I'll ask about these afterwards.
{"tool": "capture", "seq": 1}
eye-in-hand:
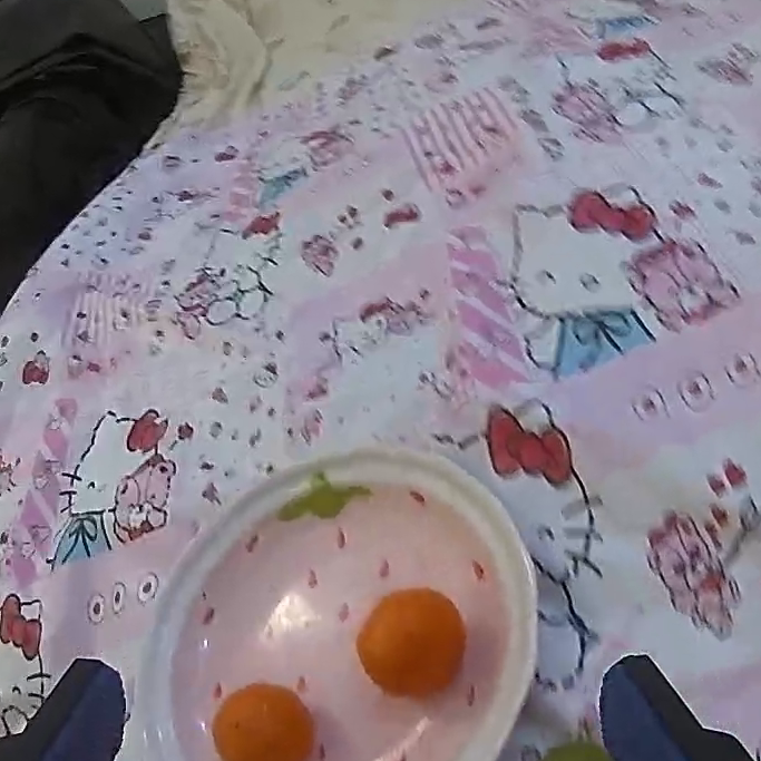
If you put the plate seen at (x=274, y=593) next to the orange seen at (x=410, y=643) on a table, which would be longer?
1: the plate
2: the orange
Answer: 1
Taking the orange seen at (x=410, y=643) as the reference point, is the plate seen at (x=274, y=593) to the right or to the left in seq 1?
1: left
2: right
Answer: 1
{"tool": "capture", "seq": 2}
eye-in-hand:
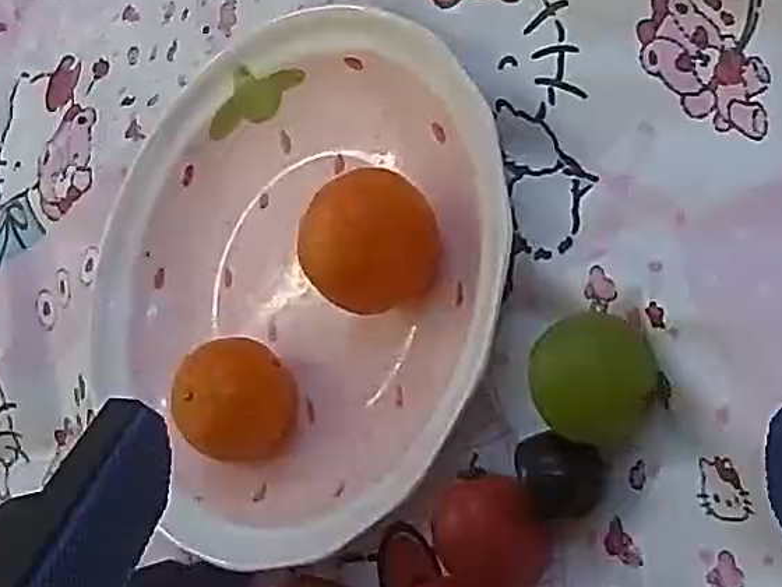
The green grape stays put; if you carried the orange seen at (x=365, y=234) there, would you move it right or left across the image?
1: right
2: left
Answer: 1
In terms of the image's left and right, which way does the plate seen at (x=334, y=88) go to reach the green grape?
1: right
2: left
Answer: 1
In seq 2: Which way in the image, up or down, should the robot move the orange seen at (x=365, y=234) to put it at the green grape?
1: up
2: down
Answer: 2
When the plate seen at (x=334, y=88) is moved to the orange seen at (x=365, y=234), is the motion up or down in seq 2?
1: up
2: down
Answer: 2
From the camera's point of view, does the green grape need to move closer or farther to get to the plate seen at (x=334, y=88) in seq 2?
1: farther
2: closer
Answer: 1
